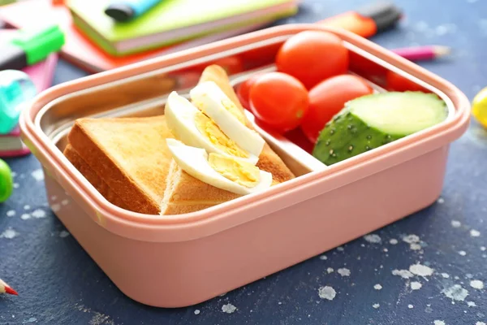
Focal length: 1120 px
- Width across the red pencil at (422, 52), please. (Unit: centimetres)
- 0.7 centimeters
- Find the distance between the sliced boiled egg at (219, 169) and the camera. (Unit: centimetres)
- 44.0 centimeters
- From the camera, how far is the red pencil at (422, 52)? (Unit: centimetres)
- 62.8 centimeters
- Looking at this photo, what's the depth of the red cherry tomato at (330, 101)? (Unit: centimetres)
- 51.5 centimeters
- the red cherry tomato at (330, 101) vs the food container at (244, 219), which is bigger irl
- The food container
